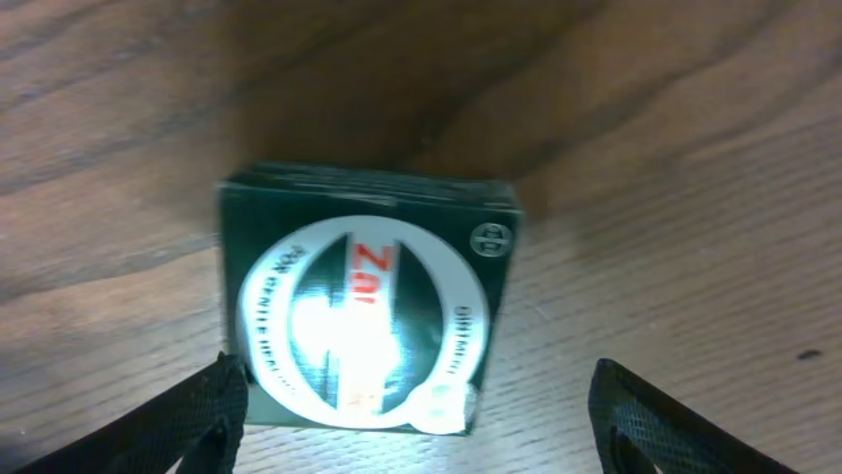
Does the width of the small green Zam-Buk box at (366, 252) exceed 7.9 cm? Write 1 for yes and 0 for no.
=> 0
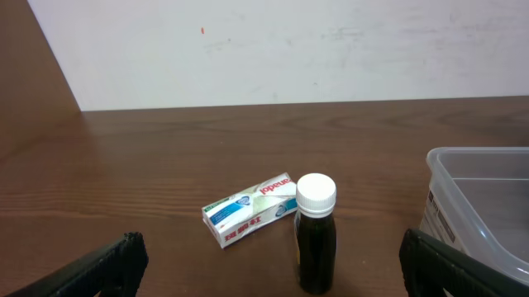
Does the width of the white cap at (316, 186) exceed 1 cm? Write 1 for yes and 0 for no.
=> 1
